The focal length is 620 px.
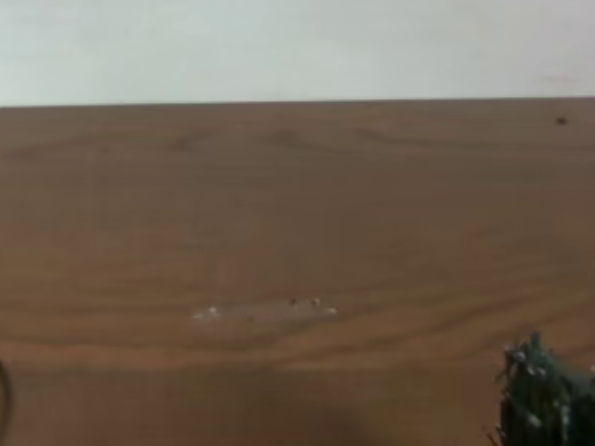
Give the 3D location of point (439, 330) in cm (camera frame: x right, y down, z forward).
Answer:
(7.4, 5.8, 36.0)

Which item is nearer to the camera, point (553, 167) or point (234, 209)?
point (234, 209)

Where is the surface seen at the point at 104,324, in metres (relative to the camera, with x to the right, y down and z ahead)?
(-0.110, 0.058, 0.342)

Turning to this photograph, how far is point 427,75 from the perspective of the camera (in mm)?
632

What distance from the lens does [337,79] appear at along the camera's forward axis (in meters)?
0.617

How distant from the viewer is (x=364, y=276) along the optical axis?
1.293ft

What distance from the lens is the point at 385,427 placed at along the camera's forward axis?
0.303 meters

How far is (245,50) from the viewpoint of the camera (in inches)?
23.00

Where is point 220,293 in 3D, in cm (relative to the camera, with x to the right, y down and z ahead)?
(-4.7, 4.2, 37.2)

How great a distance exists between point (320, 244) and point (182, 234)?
0.302 feet

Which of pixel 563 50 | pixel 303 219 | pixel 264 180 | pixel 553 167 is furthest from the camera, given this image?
pixel 563 50

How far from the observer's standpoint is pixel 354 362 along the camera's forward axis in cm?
33.5

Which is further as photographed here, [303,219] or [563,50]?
[563,50]

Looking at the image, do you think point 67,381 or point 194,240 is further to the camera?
point 194,240

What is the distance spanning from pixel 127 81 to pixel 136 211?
7.69 inches

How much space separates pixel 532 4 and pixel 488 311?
36.1cm

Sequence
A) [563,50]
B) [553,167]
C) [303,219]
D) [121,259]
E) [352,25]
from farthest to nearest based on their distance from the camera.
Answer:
1. [563,50]
2. [352,25]
3. [553,167]
4. [303,219]
5. [121,259]

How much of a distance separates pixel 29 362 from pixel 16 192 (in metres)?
0.183

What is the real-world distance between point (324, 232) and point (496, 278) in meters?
0.108

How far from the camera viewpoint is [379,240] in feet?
1.407

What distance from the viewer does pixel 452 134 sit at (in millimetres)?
569

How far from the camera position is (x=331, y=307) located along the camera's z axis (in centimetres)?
37.0

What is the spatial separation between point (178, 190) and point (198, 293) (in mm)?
121
